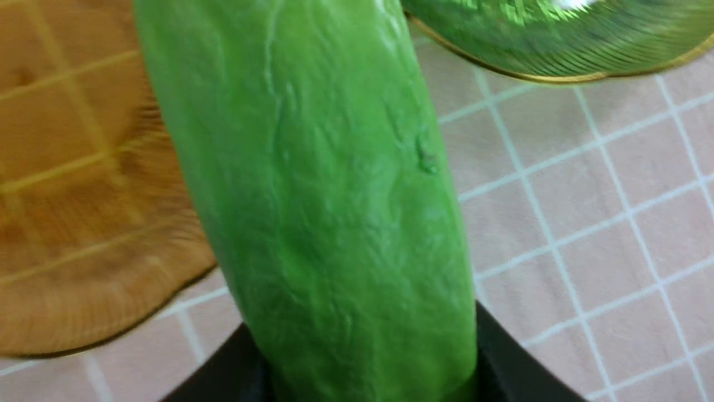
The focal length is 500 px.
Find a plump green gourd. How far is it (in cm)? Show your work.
Position in the image: (288, 81)
Edges: (204, 228), (446, 162)
Span in pixels = sqrt((446 - 204)^2 + (228 - 162)^2) = 251 px
True span: about 3.8 cm
Distance from the camera = focal length * true span / span in pixels = 500 * 3.8 / 251 = 7.6 cm
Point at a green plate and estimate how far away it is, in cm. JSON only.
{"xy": [546, 41], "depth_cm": 25.5}
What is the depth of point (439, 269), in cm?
7.7
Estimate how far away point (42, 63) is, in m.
0.221
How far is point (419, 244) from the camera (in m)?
0.076
